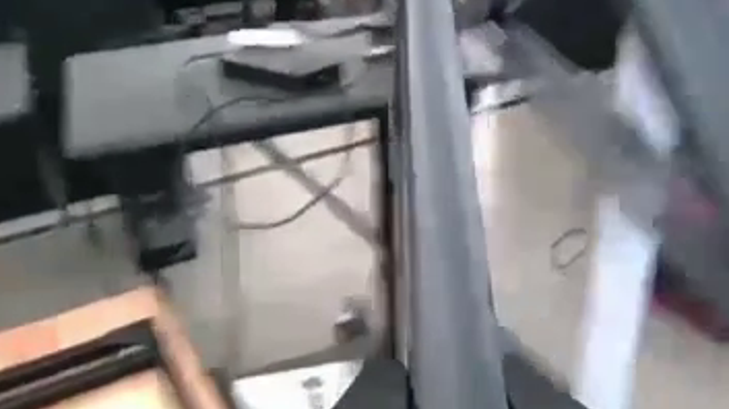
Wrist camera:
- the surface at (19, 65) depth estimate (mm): 1142
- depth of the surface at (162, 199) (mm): 2330
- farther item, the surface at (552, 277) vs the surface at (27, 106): surface at (552, 277)
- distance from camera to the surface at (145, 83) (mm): 1005
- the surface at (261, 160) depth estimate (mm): 3156
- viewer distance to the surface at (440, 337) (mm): 86
